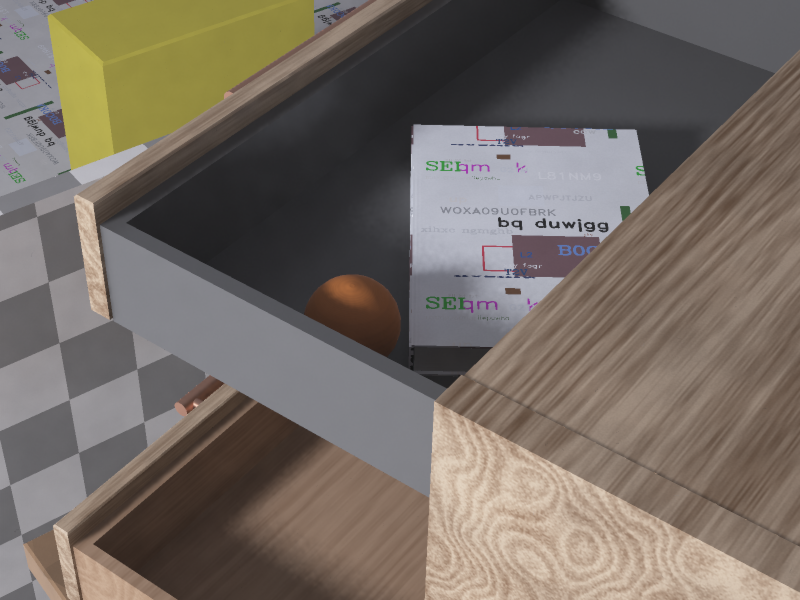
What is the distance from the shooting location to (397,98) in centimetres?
79.3

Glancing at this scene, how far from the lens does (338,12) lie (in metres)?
3.10

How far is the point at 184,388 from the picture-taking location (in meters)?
1.22

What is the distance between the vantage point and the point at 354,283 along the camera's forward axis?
2.069 ft

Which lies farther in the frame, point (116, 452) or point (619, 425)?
point (116, 452)

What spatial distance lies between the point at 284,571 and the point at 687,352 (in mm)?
422

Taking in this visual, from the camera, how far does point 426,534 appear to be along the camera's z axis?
0.92 metres

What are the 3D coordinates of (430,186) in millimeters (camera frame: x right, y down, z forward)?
(15, -56, 727)

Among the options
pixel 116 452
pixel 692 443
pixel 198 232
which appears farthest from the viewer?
pixel 116 452

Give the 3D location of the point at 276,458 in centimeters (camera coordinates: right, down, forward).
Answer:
(-8.1, 10.4, 96.6)

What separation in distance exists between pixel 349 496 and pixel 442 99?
27.3 cm

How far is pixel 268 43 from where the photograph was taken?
7.173 feet

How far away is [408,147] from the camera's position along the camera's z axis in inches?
30.86

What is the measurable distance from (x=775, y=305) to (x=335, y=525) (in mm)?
429

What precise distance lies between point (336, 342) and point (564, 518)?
0.420 feet

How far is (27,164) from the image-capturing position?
8.738 ft

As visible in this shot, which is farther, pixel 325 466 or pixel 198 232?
pixel 325 466
